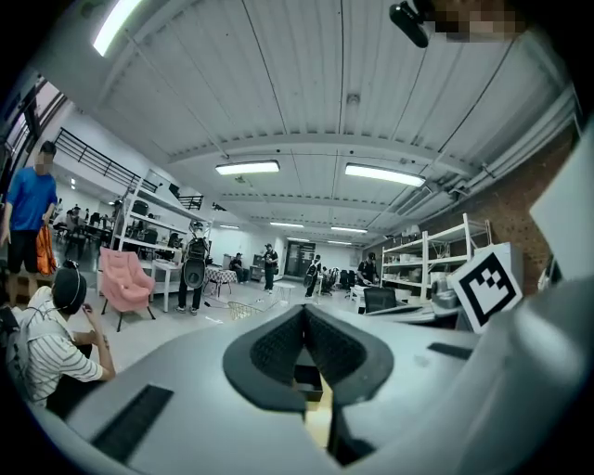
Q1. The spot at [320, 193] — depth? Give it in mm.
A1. It's 3402 millimetres away.

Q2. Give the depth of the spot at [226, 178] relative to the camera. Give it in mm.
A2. It's about 3206 millimetres away.

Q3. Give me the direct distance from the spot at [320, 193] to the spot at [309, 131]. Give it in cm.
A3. Roughly 178.9 centimetres.

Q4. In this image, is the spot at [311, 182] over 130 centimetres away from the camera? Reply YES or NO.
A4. YES

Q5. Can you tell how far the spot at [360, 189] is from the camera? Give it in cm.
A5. It's 293.5 centimetres away.

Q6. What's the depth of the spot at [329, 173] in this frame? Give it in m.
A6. I'd say 2.566 metres.

